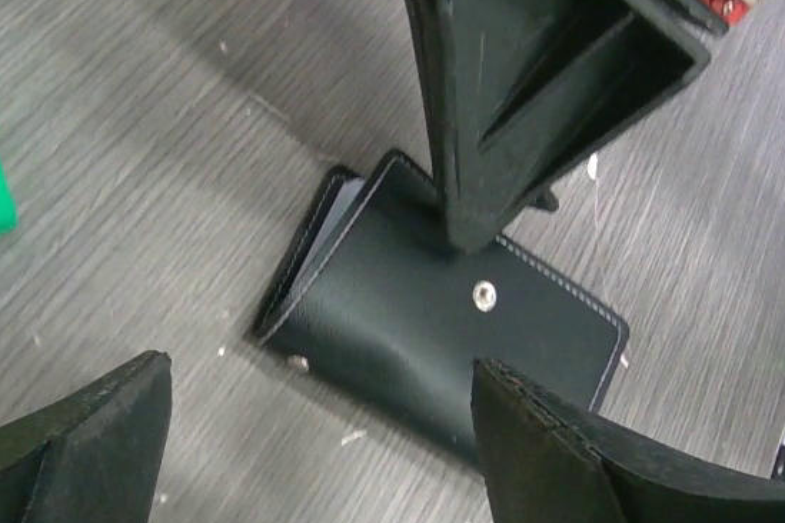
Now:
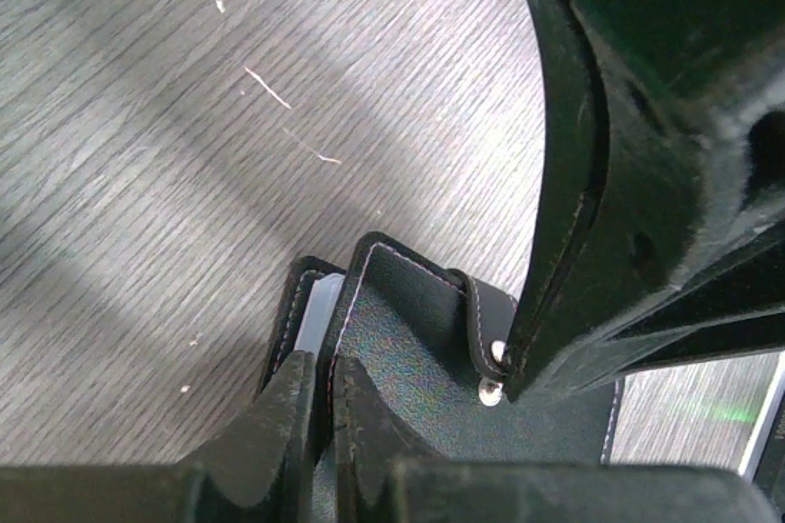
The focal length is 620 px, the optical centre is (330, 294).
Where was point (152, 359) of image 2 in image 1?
[192, 328]
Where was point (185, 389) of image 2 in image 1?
[221, 352]
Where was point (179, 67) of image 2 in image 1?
[195, 99]
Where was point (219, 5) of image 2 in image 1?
[223, 47]
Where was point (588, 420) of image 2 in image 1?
[588, 356]
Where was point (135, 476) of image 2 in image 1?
on the gripper
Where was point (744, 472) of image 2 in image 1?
out of view
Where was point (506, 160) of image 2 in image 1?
hidden
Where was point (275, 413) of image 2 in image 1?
on the gripper
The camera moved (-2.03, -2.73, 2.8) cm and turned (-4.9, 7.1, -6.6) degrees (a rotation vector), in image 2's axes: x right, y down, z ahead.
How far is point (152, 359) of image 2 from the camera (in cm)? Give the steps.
In image 1: (192, 328)
Lens distortion: small
Corrected for the turn = (192, 328) rotated by (4.9, -7.1, 6.6) degrees = (109, 254)
Shift in y = 254 - 359 = -105 px
Pixels from centre = 254 - 294 = -40 px
Depth = (focal length * move down - pixels from centre * move ahead) / shift = (620 * (-2.73) - (-40) * 2.8) / (-105) = (-1692.6 - (-112)) / (-105) = -1580.6 / (-105) = 15.1 cm
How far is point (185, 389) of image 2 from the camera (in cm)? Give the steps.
In image 1: (221, 352)
Lens distortion: small
Corrected for the turn = (221, 352) rotated by (4.9, -7.1, 6.6) degrees = (137, 282)
Shift in y = 282 - 389 = -107 px
Pixels from centre = 282 - 294 = -12 px
Depth = (focal length * move down - pixels from centre * move ahead) / shift = (620 * (-2.73) - (-12) * 2.8) / (-107) = (-1692.6 - (-33.6)) / (-107) = -1659 / (-107) = 15.5 cm
